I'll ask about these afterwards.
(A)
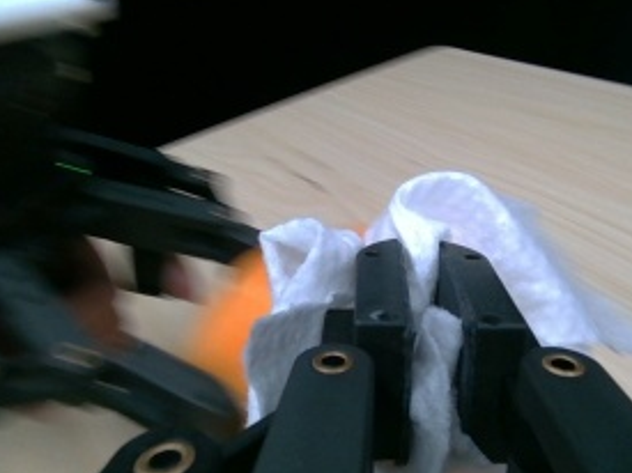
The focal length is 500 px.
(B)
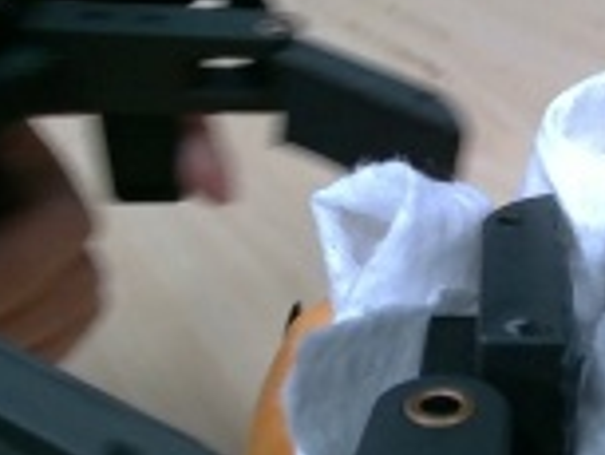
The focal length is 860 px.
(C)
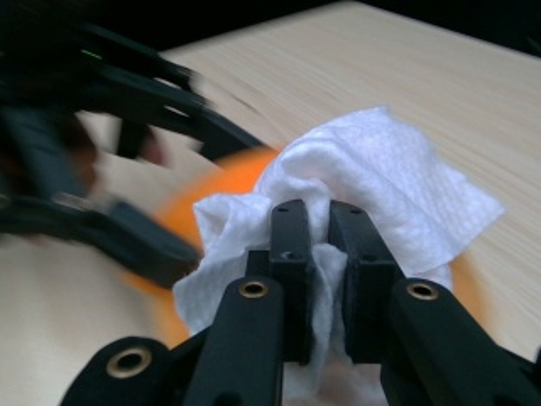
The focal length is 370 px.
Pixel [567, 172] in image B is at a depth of 11.0 cm.
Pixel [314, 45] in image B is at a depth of 17.7 cm.
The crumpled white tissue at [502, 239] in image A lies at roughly 11.3 cm from the camera.
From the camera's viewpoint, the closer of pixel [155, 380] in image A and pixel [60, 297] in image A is pixel [155, 380] in image A.
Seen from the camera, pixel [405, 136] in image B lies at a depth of 16.8 cm.
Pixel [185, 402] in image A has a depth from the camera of 11.6 cm.
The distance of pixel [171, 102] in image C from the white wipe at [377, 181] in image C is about 11.0 cm.
